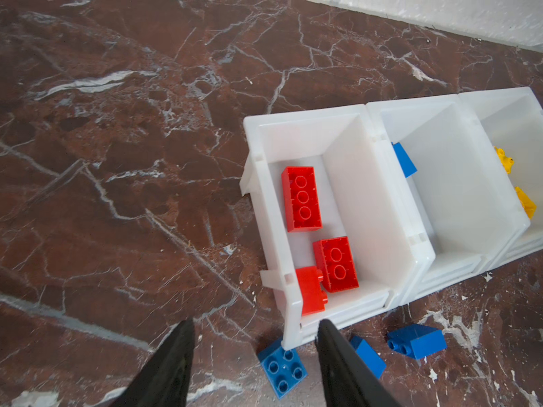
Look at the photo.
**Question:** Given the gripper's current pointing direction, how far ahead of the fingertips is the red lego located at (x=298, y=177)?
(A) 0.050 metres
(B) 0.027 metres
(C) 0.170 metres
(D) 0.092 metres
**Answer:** (C)

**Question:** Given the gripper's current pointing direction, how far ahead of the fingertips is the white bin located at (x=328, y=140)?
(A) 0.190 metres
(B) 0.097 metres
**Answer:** (A)

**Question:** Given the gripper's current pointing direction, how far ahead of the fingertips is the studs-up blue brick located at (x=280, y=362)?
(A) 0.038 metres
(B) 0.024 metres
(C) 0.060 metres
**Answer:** (C)

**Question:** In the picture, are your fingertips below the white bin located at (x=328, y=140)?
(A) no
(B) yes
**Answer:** (B)

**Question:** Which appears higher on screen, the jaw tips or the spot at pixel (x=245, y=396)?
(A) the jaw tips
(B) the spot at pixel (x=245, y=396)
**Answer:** (A)

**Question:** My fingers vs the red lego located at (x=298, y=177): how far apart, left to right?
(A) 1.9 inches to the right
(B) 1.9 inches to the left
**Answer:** (A)

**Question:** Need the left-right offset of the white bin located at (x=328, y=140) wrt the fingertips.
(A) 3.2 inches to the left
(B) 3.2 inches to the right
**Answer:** (B)

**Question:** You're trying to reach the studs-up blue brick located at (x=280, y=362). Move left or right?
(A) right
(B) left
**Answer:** (A)

